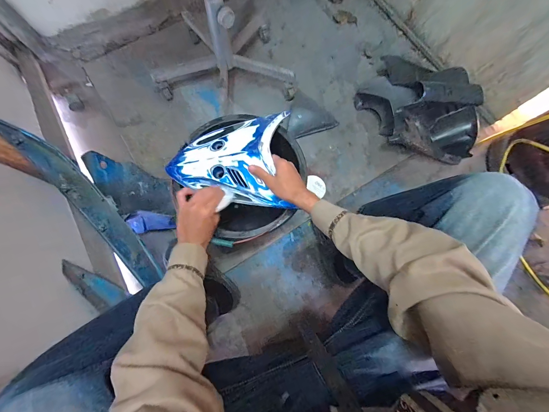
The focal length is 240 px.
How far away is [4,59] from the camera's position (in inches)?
35.06

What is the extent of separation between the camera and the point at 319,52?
109.3 centimetres

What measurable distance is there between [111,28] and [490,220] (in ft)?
4.73

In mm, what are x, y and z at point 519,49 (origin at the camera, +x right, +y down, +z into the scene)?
(825, -529, 823)

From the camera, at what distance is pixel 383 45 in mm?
1136

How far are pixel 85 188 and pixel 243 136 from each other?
458mm

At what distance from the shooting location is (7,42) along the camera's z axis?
2.925 ft

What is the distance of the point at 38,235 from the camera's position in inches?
27.69

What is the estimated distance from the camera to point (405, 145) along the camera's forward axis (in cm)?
88.9

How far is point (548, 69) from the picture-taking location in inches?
31.00

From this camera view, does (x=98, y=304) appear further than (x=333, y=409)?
Yes

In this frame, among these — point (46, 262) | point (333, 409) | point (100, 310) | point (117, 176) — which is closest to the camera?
point (333, 409)

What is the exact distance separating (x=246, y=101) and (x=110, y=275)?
30.68 inches

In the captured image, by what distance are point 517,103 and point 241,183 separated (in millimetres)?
1110

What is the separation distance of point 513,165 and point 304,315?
0.92 meters

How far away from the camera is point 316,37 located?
3.597 ft

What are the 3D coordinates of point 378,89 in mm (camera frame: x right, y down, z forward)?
(388, -434, 910)

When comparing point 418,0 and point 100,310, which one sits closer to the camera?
point 100,310

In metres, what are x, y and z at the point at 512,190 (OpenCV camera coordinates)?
(0.344, -0.022, 0.354)

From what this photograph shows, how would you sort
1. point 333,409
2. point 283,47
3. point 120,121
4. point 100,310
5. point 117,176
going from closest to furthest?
point 333,409
point 100,310
point 117,176
point 120,121
point 283,47

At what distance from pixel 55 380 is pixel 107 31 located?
4.175 feet

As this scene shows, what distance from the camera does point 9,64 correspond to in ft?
2.95
